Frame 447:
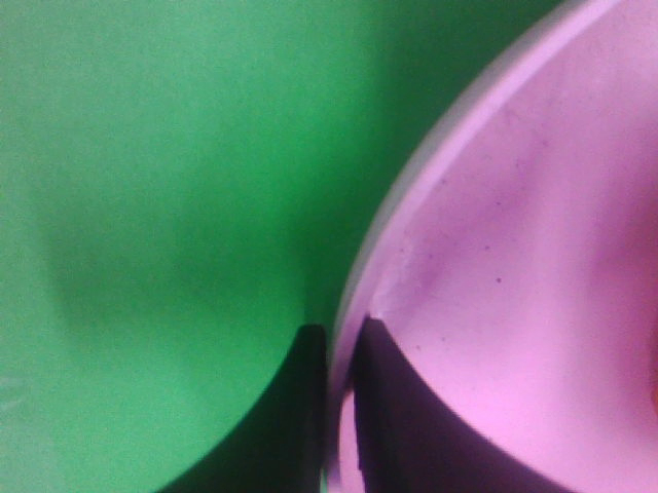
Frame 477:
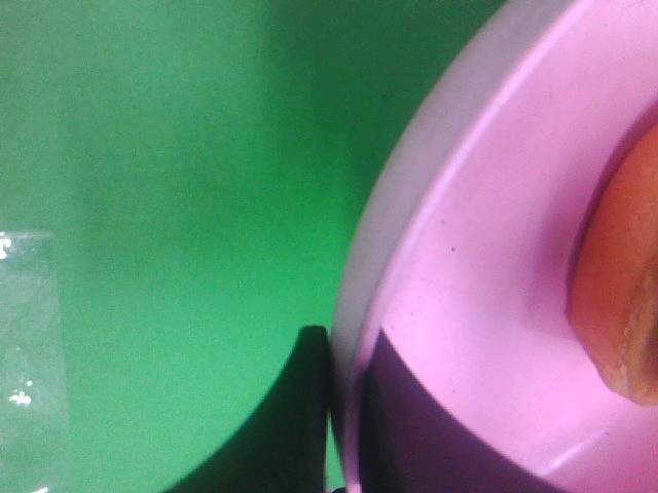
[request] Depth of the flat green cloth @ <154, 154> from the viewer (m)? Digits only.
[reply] 0.156
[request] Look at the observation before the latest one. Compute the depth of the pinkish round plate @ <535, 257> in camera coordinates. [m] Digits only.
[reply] 0.123
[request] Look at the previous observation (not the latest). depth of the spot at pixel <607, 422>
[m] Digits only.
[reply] 0.141
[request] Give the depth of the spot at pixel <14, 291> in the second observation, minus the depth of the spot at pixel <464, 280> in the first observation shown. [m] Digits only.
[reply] 0.036
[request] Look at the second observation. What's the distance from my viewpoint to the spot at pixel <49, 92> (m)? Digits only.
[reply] 0.140
